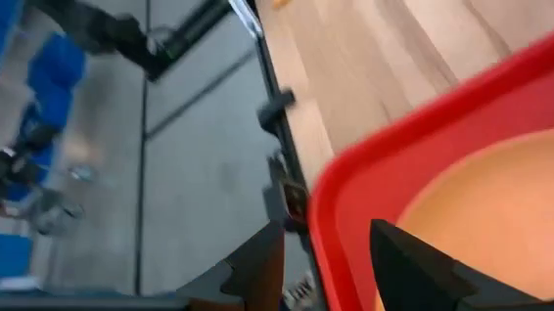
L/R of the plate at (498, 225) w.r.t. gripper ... right
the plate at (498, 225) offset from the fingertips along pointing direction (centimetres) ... 11.6
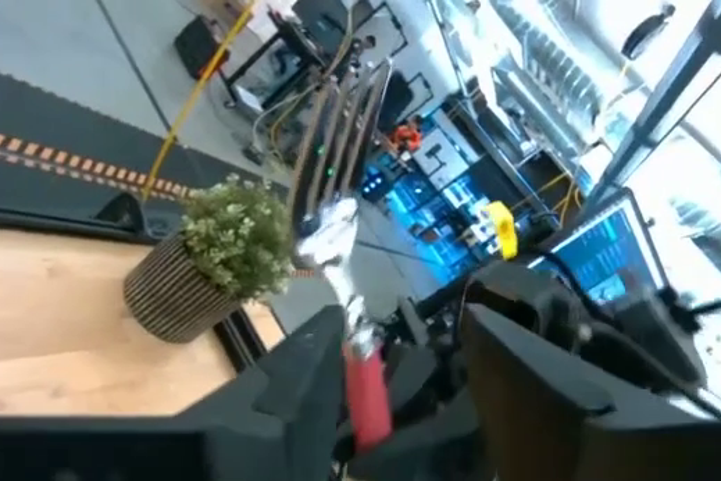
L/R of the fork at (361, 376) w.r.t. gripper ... left
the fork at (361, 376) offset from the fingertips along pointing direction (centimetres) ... 3.7
